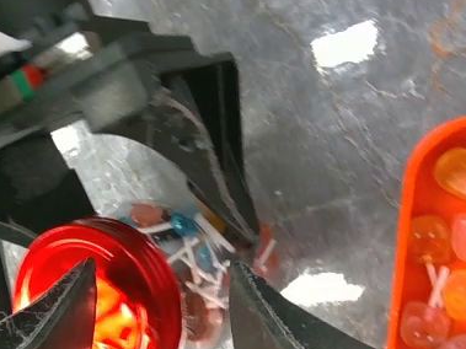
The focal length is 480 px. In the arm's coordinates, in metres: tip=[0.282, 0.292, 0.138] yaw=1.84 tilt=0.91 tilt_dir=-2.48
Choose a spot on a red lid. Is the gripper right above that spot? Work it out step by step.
Red lid: at (139, 300)
Going straight down, the gripper lands at: (164, 276)
Offset right in the image ~ -0.007 m
Offset up in the image ~ -0.007 m
Image right, in the arm's axes = (cos(yaw), sin(yaw)) = (cos(1.84), sin(1.84)) = (-0.266, 0.964)
Image up, in the arm's axes = (-sin(yaw), cos(yaw)) = (-0.964, -0.266)
Move = offset right * image right + offset up * image up = -0.007 * (-0.266, 0.964) + (-0.007) * (-0.964, -0.266) = (0.009, -0.005) m
New position = tip + move = (0.282, 0.292) + (0.009, -0.005) = (0.291, 0.287) m
Length of the move = sqrt(0.009**2 + (-0.005)**2) = 0.010 m
Lined up (within 0.02 m)? 0.010 < 0.02, so yes
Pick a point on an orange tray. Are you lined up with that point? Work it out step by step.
Orange tray: at (423, 197)
Going straight down, the gripper lands at: (164, 276)
Offset right in the image ~ 0.075 m
Offset up in the image ~ 0.023 m
Image right, in the arm's axes = (cos(yaw), sin(yaw)) = (cos(1.84), sin(1.84)) = (-0.266, 0.964)
Image up, in the arm's axes = (-sin(yaw), cos(yaw)) = (-0.964, -0.266)
Move = offset right * image right + offset up * image up = 0.075 * (-0.266, 0.964) + 0.023 * (-0.964, -0.266) = (-0.042, 0.066) m
New position = tip + move = (0.282, 0.292) + (-0.042, 0.066) = (0.240, 0.358) m
Length of the move = sqrt((-0.042)**2 + 0.066**2) = 0.078 m
Lined up (within 0.02 m)? 0.078 >= 0.02, so no
